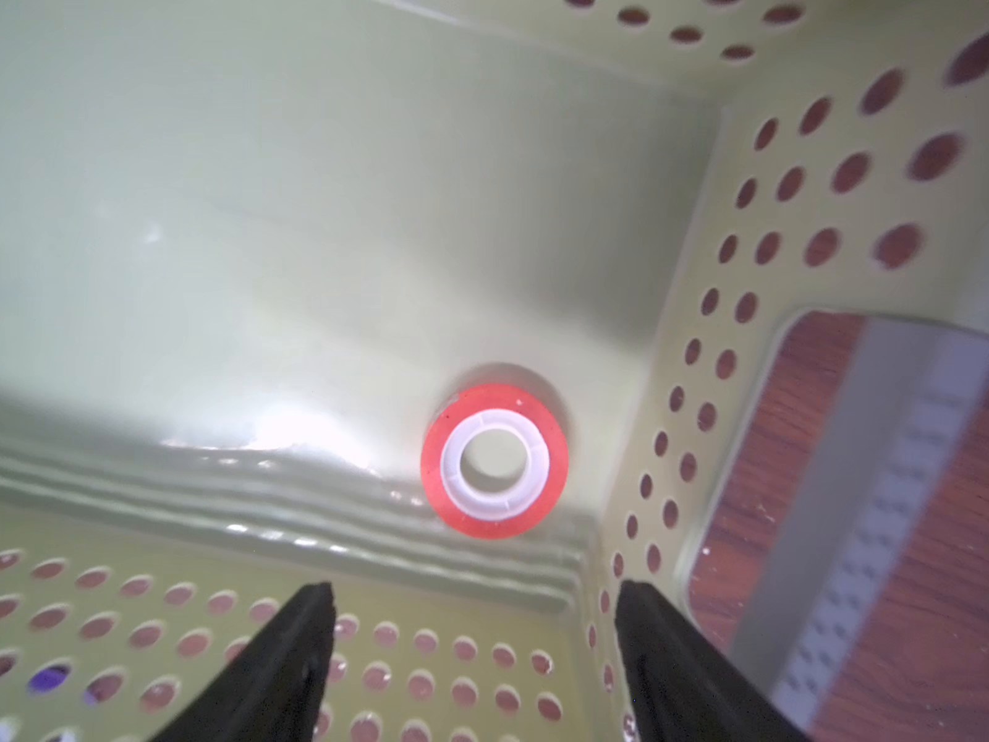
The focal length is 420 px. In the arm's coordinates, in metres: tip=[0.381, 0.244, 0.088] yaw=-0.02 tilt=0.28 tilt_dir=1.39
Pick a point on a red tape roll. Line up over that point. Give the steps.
Red tape roll: at (491, 511)
Going straight down, the gripper lands at: (449, 485)
Offset right in the picture ≈ 0.016 m
Offset up in the picture ≈ -0.010 m
Picture right, in the arm's axes = (cos(yaw), sin(yaw)) = (cos(-0.02), sin(-0.02)) = (1.000, -0.020)
Picture up, in the arm's axes = (-sin(yaw), cos(yaw)) = (0.020, 1.000)
Move = offset right × picture right + offset up × picture up = 0.016 × (1.000, -0.020) + (-0.010) × (0.020, 1.000) = (0.016, -0.010) m
Target = tip + move = (0.381, 0.244) + (0.016, -0.010) = (0.397, 0.234) m
Length of the move = √(0.016² + (-0.010)²) = 0.019 m
Lined up to begin with (within 0.02 m)? 0.019 < 0.02, so yes
